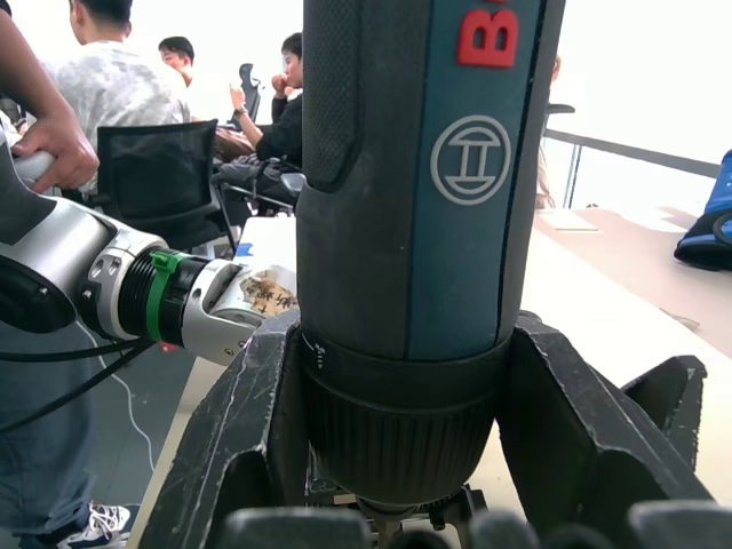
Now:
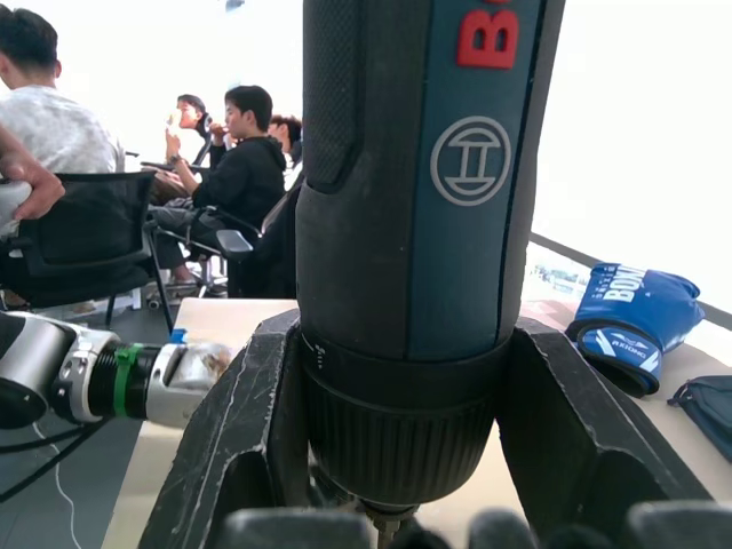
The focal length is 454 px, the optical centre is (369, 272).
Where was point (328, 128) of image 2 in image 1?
on the gripper
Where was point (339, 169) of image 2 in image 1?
on the gripper
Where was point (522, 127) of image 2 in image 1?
on the gripper
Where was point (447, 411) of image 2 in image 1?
on the gripper
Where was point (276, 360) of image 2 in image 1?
on the gripper
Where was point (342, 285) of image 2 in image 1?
on the gripper
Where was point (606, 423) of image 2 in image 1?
on the gripper
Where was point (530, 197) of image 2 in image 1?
on the gripper
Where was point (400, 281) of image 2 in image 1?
moved
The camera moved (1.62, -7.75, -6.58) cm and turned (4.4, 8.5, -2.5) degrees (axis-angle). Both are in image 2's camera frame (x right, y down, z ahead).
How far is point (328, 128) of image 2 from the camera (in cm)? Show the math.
Same point in image 1: it moves with the camera, so can't triangulate
Estimated depth ≈ 6.2 cm
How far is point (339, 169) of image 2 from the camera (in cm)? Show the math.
Same point in image 1: it moves with the camera, so can't triangulate
Estimated depth ≈ 6.2 cm
